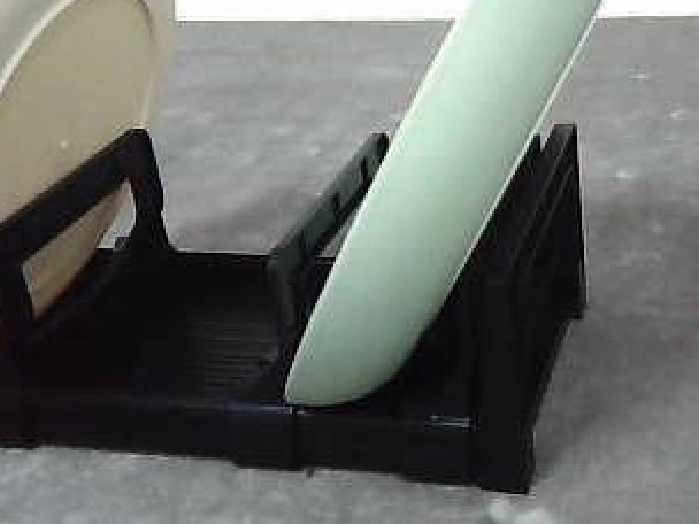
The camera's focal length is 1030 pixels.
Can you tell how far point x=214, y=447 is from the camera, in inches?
Approximately 14.1 in
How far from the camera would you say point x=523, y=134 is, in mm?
Approximately 256 mm
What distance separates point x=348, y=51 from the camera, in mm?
Approximately 762 mm
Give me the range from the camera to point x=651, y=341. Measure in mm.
Approximately 379 mm
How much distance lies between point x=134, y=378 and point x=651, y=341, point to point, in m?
Approximately 0.197 m
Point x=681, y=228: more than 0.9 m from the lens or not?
No
